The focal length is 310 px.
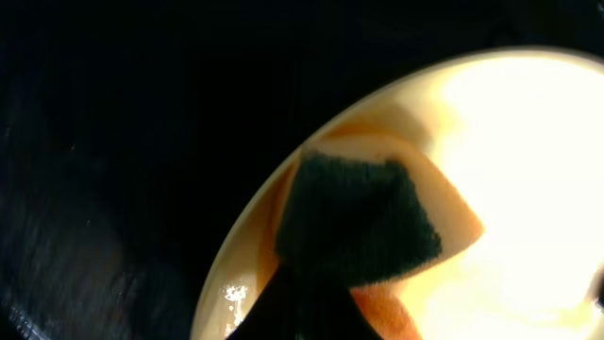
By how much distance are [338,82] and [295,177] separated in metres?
0.033

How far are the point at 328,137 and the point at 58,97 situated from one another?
0.074 metres

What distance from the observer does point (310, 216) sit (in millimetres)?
86

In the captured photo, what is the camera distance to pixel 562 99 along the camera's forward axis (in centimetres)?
10.8

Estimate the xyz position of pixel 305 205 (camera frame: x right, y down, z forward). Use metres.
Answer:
(0.000, 0.010, 0.086)

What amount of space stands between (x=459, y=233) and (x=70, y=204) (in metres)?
0.128

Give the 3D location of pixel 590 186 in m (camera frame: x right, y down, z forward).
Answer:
(0.115, 0.006, 0.122)

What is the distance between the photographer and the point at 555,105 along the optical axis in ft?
0.356

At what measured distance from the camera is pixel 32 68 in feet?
0.257

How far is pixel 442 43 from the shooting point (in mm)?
97

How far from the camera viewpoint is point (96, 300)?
0.096m

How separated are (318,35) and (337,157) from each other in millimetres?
36

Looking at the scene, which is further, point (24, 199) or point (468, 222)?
point (468, 222)

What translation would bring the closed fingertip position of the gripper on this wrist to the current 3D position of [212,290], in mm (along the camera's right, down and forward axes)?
(-29, 6, 5)

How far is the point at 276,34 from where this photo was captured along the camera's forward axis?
88 millimetres

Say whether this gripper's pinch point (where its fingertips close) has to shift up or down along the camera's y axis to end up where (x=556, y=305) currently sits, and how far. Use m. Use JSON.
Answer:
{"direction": "down", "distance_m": 0.028}

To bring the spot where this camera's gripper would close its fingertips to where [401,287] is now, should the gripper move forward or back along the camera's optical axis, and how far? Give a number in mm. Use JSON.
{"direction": "forward", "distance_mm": 19}

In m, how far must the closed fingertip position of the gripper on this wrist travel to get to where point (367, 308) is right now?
0.023

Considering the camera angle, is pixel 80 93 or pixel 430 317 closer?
pixel 80 93

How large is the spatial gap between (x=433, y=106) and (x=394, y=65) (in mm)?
20

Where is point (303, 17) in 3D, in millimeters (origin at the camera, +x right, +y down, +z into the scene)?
(0, -44, 88)

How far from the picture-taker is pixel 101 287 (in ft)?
0.313

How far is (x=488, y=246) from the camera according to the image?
0.406 ft

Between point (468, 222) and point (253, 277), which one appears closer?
point (253, 277)

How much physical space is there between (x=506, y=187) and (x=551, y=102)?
0.034m
